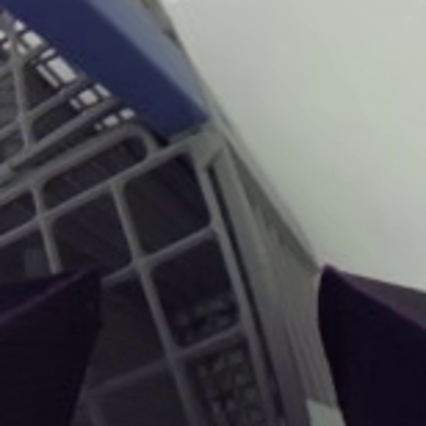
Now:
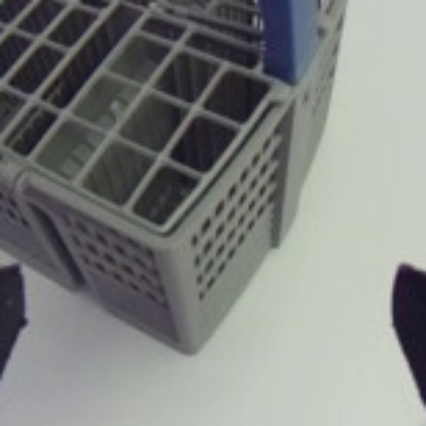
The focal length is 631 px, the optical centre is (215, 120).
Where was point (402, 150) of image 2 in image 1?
out of view
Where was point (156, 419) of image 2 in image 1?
out of view
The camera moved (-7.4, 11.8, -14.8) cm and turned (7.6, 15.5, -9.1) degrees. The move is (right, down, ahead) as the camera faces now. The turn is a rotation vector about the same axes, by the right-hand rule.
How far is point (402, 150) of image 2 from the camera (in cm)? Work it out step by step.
Same point in image 1: out of view, so can't triangulate
Estimated depth ≈ 31.8 cm
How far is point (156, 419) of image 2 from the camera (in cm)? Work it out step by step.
Same point in image 1: out of view, so can't triangulate
Estimated depth ≈ 24.1 cm
